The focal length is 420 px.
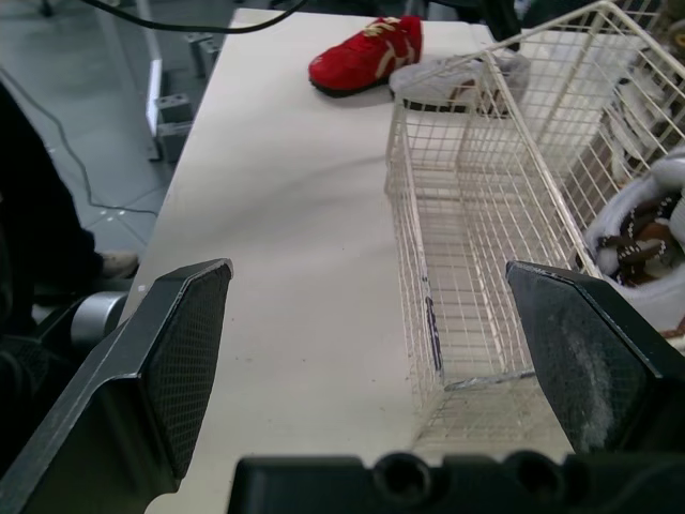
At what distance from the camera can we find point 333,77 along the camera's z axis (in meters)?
0.487

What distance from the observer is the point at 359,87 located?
50.4cm

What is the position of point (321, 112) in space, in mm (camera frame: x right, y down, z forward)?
(-23, -164, 482)

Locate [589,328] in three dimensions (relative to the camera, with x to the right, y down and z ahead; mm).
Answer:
(43, 13, 71)

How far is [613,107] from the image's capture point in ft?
0.889

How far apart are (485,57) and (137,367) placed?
32.7 cm

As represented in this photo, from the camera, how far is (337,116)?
1.573ft

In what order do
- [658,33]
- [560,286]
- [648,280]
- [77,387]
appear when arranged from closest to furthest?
[77,387]
[560,286]
[648,280]
[658,33]

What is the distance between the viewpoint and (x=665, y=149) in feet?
0.771

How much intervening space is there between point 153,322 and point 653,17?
0.326 m

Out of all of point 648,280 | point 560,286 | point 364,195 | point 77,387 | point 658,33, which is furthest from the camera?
point 364,195

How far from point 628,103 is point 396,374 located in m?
0.229

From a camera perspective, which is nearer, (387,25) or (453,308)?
(453,308)

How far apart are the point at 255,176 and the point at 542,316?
14.08 inches

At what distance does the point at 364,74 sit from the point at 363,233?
9.39 inches

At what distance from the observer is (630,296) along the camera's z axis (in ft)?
0.559

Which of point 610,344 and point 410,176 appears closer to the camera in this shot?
point 610,344

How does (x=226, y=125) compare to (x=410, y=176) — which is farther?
(x=226, y=125)

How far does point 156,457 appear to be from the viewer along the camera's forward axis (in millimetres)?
66

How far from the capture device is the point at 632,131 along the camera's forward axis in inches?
10.12

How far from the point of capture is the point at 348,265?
13.43 inches

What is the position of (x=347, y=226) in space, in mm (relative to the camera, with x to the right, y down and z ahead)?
(5, -25, 369)

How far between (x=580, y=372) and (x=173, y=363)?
0.229ft
